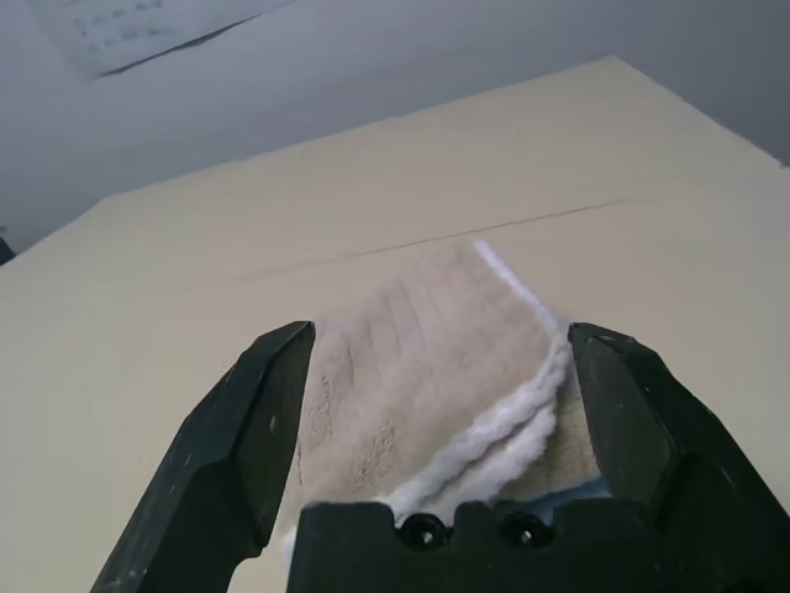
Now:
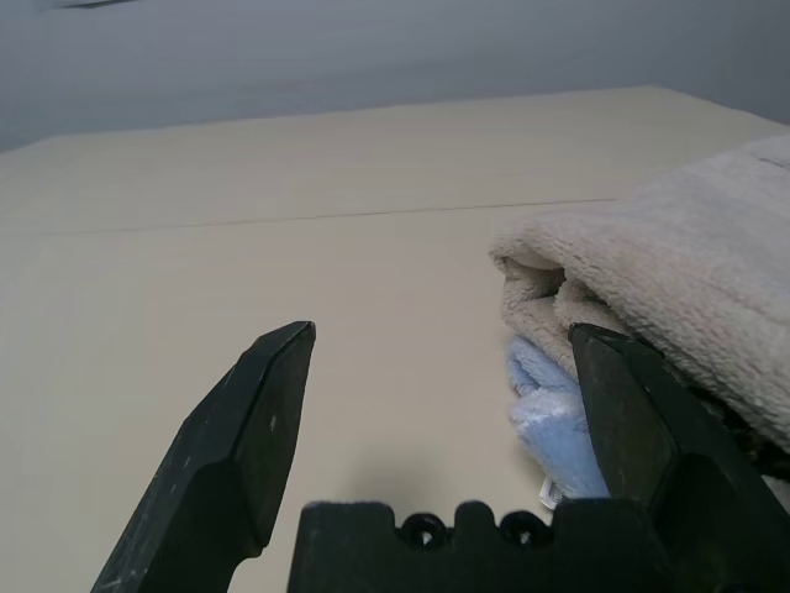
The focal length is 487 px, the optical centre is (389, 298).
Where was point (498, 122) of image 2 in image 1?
[454, 144]
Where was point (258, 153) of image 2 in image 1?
[257, 203]
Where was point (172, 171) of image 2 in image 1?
[192, 229]
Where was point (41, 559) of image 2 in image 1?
[114, 516]
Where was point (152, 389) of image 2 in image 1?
[167, 422]
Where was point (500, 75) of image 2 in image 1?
[473, 82]
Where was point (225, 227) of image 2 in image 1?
[223, 288]
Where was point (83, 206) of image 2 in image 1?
[129, 274]
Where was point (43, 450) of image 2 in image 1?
[112, 462]
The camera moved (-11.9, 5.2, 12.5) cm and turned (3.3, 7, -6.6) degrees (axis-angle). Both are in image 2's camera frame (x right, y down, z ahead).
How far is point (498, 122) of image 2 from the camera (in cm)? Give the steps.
In image 1: (454, 144)
Lens distortion: small
Corrected for the turn = (454, 144) rotated by (-3.3, -7, 6.6) degrees = (409, 181)
Parallax in x = 409 - 498 = -89 px
Pixels from centre = 409 - 389 = 20 px
Depth = (focal length · move right - pixels from centre · move ahead) / parallax = (487 · (-11.9) - 20 · 12.5) / (-89) = (-5795.3 - 250) / (-89) = -6045.3 / (-89) = 67.9 cm
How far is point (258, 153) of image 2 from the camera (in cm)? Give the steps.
In image 1: (257, 203)
Lens distortion: small
Corrected for the turn = (257, 203) rotated by (-3.3, -7, 6.6) degrees = (203, 210)
Parallax in y = 210 - 153 = 57 px
Pixels from centre = 210 - 298 = -88 px
Depth = (focal length · move down - pixels from centre · move ahead) / parallax = (487 · 5.2 - (-88) · 12.5) / 57 = (2532.4 - (-1100)) / 57 = 3632.4 / 57 = 63.7 cm
